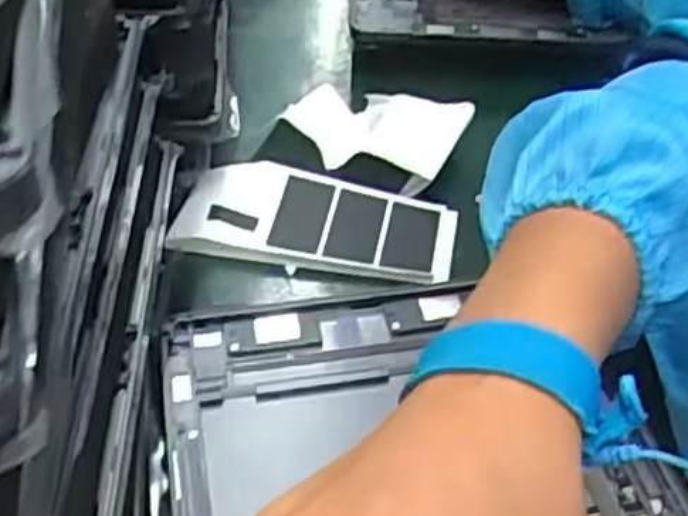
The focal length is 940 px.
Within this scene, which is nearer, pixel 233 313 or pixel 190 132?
pixel 233 313

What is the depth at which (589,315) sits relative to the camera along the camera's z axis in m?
0.277

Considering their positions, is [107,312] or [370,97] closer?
[107,312]

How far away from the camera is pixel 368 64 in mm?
529

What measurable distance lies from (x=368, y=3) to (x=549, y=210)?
299mm

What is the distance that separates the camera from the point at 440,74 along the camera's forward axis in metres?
0.522

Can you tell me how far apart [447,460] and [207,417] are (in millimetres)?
144

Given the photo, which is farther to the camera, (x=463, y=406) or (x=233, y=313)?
(x=233, y=313)

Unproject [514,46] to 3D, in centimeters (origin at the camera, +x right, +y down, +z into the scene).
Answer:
(9.5, -11.8, 52.4)

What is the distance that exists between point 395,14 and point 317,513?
15.72 inches

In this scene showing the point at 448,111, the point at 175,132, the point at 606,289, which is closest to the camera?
the point at 606,289

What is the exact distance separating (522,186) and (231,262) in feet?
0.534

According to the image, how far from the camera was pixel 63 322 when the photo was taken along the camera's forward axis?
0.761 feet

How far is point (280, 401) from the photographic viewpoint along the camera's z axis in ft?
1.144

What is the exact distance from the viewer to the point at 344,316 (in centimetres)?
37.5

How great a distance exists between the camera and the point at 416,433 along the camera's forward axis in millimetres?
232

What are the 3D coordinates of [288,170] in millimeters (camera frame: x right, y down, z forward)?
(-27, -43, 466)

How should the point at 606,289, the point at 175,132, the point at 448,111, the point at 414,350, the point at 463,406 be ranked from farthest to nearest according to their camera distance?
the point at 448,111 > the point at 175,132 > the point at 414,350 > the point at 606,289 > the point at 463,406

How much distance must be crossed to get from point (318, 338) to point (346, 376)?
0.021m

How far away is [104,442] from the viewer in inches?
10.25

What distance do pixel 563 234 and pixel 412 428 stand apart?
90 millimetres

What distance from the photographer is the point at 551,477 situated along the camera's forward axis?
0.225 meters

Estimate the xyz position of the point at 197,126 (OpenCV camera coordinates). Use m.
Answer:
(-0.069, -0.062, 0.441)
